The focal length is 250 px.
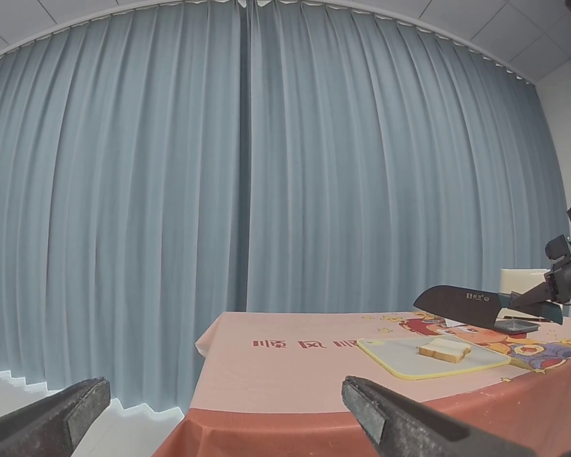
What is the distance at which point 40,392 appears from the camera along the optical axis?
2.869 feet

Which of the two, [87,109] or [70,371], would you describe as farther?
[87,109]

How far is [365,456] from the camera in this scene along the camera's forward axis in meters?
0.200

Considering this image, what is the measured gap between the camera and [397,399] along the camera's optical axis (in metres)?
0.076

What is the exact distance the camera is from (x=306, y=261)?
1.370m

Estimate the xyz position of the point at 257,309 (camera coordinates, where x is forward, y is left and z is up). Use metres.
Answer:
(1.230, 0.134, -0.407)

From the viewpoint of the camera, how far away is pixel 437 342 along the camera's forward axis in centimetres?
45.7

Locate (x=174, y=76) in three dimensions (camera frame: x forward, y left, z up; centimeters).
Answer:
(134.5, 62.6, 96.7)

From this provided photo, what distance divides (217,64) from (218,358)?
5.496ft

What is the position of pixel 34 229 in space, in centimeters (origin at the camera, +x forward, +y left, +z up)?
(105.8, 151.4, 4.5)

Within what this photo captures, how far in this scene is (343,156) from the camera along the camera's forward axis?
4.832 ft

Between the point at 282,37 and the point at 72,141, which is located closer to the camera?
the point at 72,141

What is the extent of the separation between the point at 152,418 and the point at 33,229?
54.51 inches

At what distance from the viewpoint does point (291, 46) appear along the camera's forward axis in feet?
5.111

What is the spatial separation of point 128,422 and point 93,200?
129.6 centimetres

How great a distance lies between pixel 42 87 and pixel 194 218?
165.8 cm

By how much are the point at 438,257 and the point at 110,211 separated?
1.981 meters

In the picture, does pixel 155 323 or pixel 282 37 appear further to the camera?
pixel 282 37

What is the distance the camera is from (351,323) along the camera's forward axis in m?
0.676

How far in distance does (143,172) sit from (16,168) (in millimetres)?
1017

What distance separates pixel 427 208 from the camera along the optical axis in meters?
1.537
